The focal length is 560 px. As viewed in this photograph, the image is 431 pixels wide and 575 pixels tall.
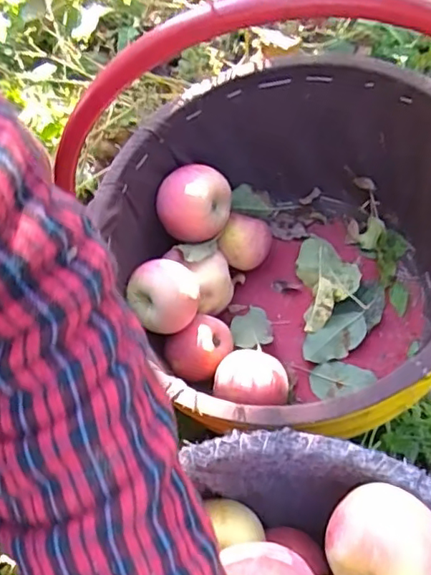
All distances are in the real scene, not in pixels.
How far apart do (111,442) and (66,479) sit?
25mm

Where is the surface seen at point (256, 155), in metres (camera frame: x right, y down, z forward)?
(0.046, -0.149, 0.694)

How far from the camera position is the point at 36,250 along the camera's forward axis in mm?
217

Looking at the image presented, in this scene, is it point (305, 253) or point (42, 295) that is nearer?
point (42, 295)

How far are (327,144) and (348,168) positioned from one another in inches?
1.47

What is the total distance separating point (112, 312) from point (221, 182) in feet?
1.315

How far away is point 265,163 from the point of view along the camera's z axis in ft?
2.303

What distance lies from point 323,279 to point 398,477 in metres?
0.302

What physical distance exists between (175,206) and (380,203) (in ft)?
0.794

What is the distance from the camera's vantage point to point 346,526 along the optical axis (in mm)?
371

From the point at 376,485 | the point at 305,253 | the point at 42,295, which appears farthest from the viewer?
the point at 305,253

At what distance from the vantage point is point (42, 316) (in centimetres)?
22.0

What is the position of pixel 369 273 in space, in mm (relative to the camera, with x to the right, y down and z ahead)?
(179, -11, 681)

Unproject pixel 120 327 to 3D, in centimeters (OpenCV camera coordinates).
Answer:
(-4.4, 1.9, 25.6)

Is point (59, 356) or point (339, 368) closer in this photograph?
point (59, 356)

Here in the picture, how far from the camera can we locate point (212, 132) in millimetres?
664

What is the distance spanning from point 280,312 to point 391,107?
0.788 ft

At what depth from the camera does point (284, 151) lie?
2.266ft

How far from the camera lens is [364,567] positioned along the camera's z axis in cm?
36.0

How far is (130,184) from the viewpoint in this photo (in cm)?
62.0

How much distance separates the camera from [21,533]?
0.240m

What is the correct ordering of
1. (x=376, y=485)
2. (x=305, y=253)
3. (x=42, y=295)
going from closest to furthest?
1. (x=42, y=295)
2. (x=376, y=485)
3. (x=305, y=253)
